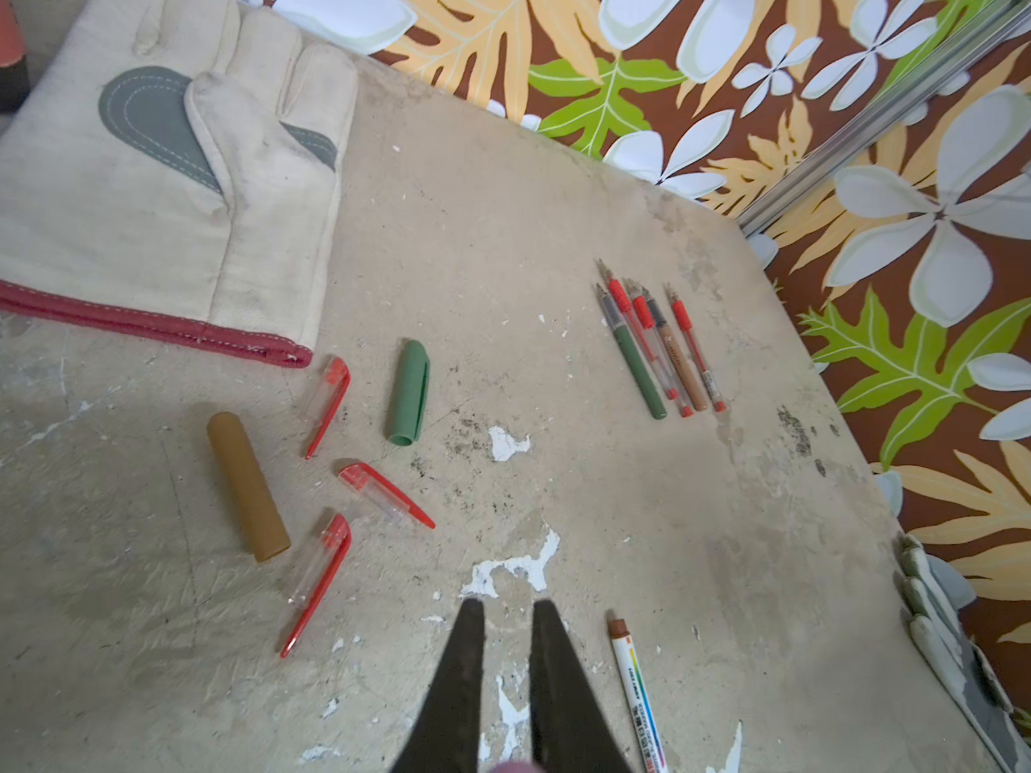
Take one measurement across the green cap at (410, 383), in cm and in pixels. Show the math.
Actual span ≈ 5.8 cm
Endpoints: (401, 446), (417, 341)
Apparent span = √((417 - 401)² + (446 - 341)²) = 106 px
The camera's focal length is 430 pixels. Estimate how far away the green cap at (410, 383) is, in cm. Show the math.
Distance from the camera = focal length · actual span / apparent span = 430 · 5.8 / 106 = 23.5 cm
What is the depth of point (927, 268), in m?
0.567
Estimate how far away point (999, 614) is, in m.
0.504
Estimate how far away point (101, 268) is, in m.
0.182
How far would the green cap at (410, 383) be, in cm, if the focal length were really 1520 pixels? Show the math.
Distance from the camera = focal length · actual span / apparent span = 1520 · 5.8 / 106 = 83.2 cm
